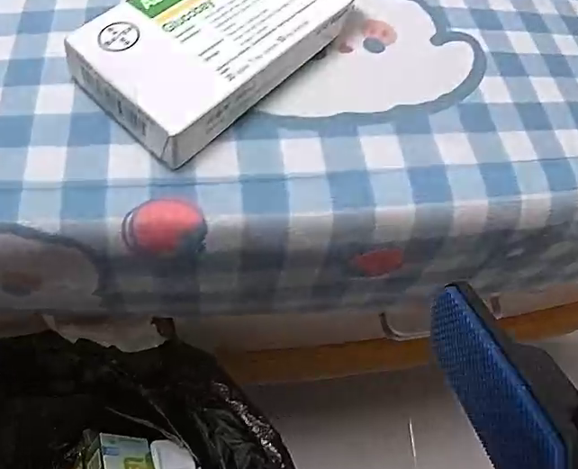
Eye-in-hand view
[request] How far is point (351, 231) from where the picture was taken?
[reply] Roughly 19.0 centimetres from the viewpoint.
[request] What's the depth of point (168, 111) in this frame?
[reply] Somewhere near 16.9 centimetres.
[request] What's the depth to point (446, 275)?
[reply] Around 23.2 centimetres.
